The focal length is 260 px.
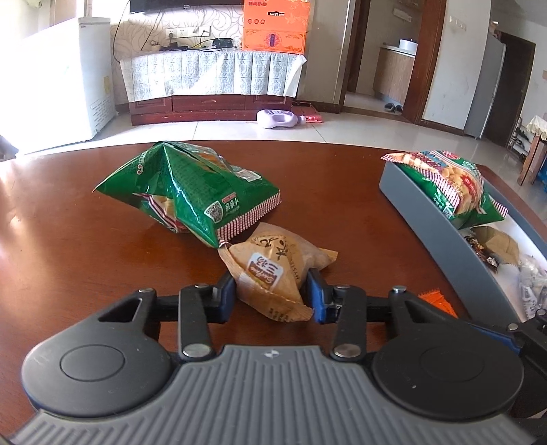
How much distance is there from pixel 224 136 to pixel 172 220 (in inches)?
55.77

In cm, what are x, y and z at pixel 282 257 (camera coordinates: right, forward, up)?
(0.5, 12.6, -2.1)

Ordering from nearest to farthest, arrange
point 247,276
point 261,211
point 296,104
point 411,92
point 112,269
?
point 247,276 < point 112,269 < point 261,211 < point 296,104 < point 411,92

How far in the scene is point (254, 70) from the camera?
1.486 meters

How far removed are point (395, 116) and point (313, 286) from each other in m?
2.920

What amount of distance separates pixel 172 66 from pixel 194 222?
1.694 m

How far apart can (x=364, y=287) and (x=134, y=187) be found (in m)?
0.190

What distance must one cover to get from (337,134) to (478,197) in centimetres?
163.2

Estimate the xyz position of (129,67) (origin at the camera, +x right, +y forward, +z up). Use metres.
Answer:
(-0.975, 1.308, 0.992)

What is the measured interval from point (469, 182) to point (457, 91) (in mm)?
3110

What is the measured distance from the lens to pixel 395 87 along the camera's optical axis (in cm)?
274.9

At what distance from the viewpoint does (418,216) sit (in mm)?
220

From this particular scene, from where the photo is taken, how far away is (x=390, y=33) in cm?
270.1

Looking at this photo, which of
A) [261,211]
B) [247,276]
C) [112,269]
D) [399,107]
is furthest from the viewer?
[399,107]

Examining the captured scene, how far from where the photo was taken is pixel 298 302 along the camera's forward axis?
0.399ft

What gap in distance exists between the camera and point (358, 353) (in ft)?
0.206

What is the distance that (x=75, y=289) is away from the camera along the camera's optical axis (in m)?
0.146

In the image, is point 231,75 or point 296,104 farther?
point 296,104

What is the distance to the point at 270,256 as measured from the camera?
0.408ft

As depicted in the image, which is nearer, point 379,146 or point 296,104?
point 379,146

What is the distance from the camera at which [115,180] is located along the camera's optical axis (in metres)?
0.170

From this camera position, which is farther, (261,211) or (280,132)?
(280,132)

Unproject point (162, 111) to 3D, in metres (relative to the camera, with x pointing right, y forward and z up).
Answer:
(-0.786, 1.591, 0.737)
